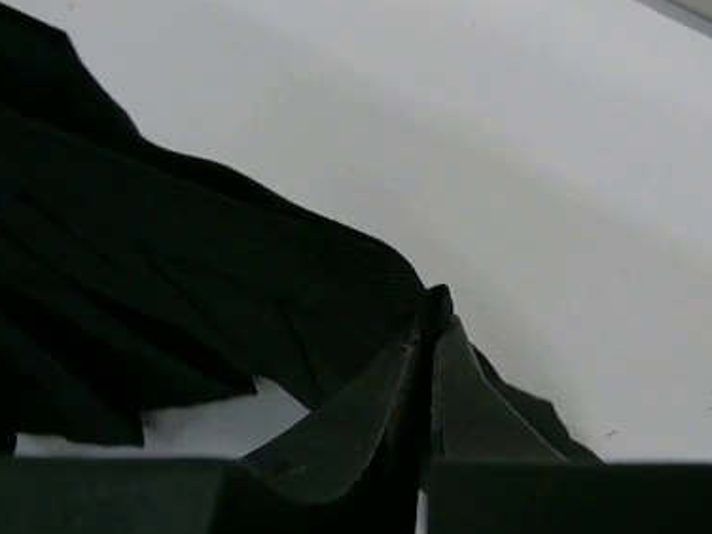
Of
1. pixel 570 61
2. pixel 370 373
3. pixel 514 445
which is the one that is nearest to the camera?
pixel 514 445

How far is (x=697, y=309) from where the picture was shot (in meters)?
0.536

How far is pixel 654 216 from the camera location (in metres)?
0.566

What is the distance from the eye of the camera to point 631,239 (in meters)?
0.562

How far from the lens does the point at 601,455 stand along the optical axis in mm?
511

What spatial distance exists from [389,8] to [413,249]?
0.775 ft

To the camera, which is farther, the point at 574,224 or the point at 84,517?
the point at 574,224

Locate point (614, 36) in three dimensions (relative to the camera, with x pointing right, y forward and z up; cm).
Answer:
(22.9, 63.0, 20.5)

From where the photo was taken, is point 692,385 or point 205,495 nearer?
point 205,495

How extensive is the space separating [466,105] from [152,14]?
11.79 inches

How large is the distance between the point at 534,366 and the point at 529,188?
0.145 m

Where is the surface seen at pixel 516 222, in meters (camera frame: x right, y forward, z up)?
(0.127, 0.578, 0.035)

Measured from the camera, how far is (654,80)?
609 mm

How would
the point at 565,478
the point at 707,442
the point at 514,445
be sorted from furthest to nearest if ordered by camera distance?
the point at 707,442 > the point at 514,445 > the point at 565,478

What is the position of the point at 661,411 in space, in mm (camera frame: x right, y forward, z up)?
(220, 515, -105)

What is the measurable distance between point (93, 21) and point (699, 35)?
21.47 inches

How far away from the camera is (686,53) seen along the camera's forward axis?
0.615 meters

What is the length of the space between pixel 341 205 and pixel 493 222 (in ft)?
0.399

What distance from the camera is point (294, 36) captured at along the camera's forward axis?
665mm

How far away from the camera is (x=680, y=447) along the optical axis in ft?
1.657

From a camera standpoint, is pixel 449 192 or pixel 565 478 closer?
pixel 565 478

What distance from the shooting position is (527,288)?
55.9 cm

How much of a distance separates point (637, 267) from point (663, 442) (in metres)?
0.132
